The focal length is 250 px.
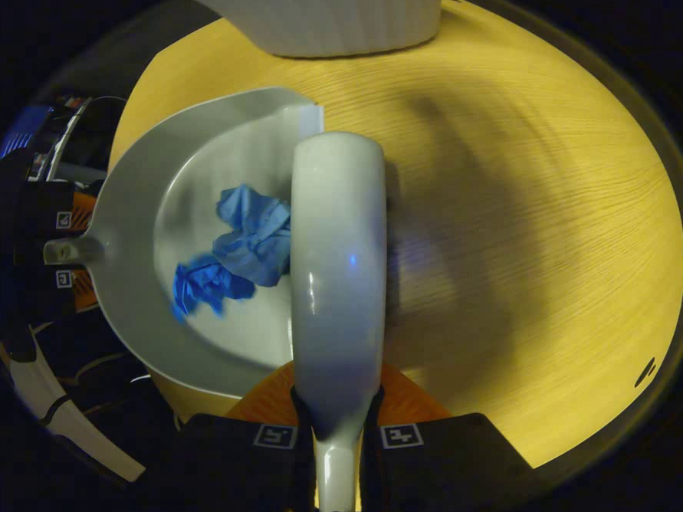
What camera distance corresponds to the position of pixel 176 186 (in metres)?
0.168

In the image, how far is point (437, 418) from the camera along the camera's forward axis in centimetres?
7.5

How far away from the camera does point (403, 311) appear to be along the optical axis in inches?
5.39

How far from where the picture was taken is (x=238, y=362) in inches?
6.21

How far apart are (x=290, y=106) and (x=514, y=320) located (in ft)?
0.730

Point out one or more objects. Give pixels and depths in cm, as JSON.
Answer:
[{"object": "broom", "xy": [338, 252], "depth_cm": 9.5}]

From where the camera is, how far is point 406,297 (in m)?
0.136

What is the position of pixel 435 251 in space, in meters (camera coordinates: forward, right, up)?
(0.132, 0.053, 0.004)

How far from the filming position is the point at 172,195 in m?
0.169

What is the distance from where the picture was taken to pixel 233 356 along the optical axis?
0.160 meters

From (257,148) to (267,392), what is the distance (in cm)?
17.0

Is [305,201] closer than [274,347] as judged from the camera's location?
Yes

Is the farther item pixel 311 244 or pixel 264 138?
pixel 264 138

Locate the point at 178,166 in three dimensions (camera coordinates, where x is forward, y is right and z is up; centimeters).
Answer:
(16.4, -13.8, 8.9)

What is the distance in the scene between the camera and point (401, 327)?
13.8 centimetres

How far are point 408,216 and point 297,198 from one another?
65 millimetres

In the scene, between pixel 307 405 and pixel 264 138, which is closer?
pixel 307 405

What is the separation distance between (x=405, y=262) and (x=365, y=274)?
0.048 meters
